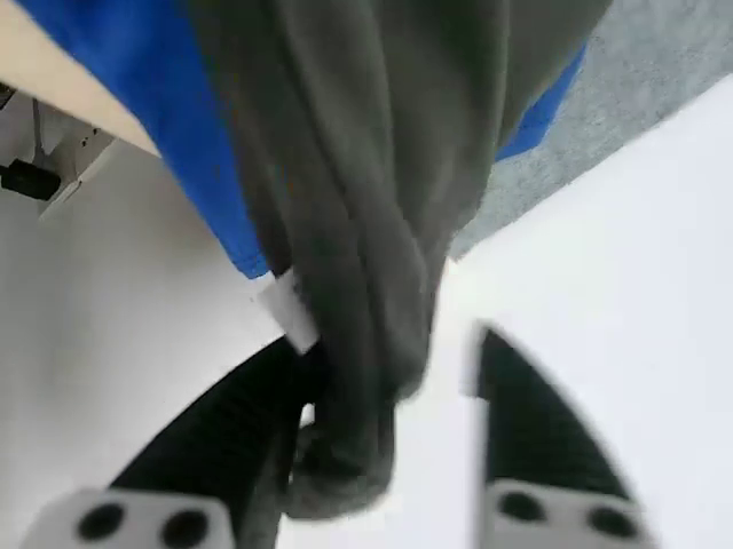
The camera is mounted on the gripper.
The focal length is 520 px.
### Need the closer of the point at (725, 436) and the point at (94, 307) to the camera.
the point at (725, 436)

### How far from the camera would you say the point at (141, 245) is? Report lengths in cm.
43.8 cm

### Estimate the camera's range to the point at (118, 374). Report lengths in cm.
42.7 cm

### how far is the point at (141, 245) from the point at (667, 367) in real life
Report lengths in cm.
38.8 cm

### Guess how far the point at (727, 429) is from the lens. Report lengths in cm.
25.1 cm

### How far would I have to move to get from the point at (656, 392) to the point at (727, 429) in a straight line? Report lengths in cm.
3.4 cm

